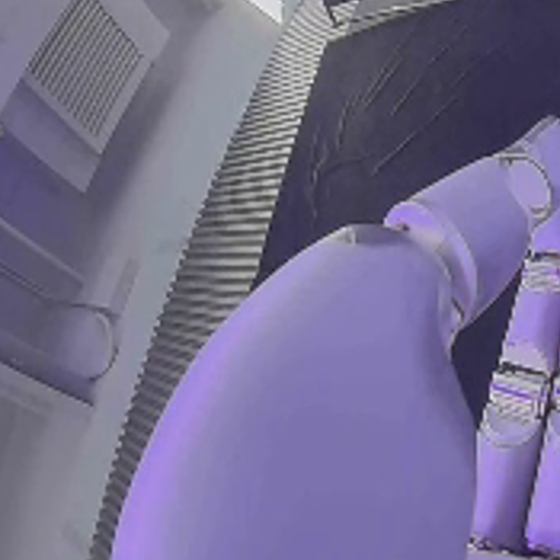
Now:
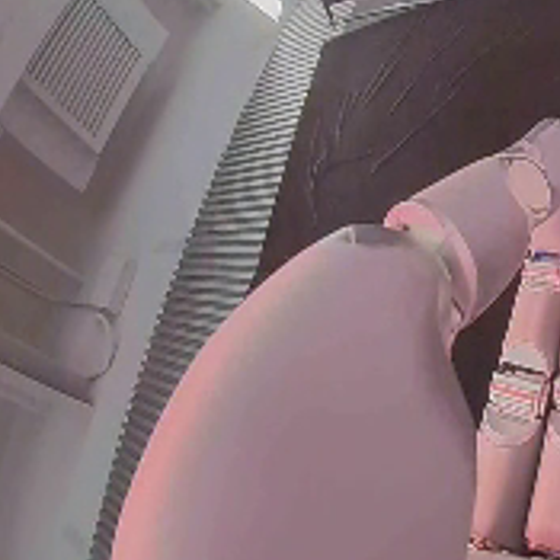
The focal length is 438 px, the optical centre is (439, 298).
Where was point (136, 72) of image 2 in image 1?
[137, 72]
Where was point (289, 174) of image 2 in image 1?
[290, 175]
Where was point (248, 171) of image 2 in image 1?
[249, 172]
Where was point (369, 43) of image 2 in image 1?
[371, 44]
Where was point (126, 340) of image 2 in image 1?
[127, 340]
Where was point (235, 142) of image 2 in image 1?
[236, 143]
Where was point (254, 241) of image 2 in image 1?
[254, 242]
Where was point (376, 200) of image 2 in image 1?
[376, 200]
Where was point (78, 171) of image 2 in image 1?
[79, 171]
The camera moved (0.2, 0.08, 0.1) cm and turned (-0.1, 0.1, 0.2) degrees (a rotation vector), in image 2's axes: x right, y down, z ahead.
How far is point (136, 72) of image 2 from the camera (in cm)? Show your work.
Same point in image 1: (137, 72)
Lens distortion: too large to triangulate
Depth ≈ 151.8 cm
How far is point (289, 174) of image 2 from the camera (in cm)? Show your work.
Same point in image 1: (290, 175)
Lens distortion: too large to triangulate
Depth ≈ 128.2 cm
